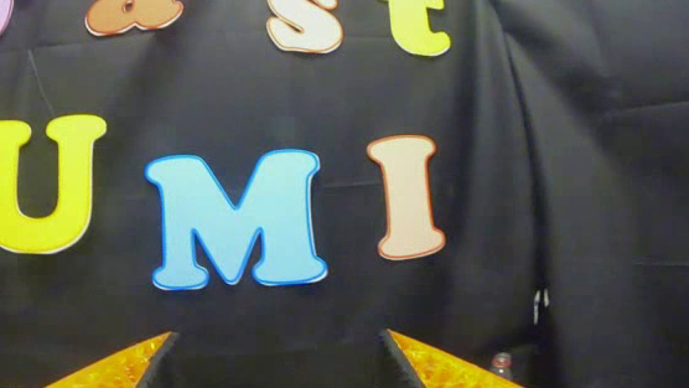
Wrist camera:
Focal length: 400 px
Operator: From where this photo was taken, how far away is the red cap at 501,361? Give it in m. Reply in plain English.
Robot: From the viewpoint of this photo, the red cap at 501,361 is 0.571 m away.
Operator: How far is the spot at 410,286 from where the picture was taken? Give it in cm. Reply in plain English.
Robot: In camera coordinates, the spot at 410,286 has a depth of 86.6 cm.
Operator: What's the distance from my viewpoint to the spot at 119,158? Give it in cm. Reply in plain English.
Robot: The spot at 119,158 sits 68.1 cm from the camera.
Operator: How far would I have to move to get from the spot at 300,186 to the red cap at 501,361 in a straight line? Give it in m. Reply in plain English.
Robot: The distance from the spot at 300,186 to the red cap at 501,361 is 0.541 m.
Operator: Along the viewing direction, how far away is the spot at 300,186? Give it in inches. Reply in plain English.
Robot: The camera is separated from the spot at 300,186 by 31.5 in.
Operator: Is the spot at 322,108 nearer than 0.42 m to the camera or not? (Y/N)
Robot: N
